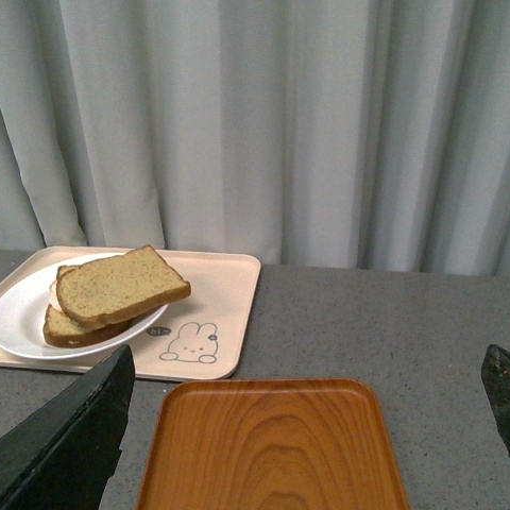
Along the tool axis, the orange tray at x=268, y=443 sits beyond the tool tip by 187 mm.
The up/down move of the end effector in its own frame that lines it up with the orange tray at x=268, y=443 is 287 mm down.
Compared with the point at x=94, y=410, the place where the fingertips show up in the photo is higher.
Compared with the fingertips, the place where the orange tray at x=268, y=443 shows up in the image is lower.
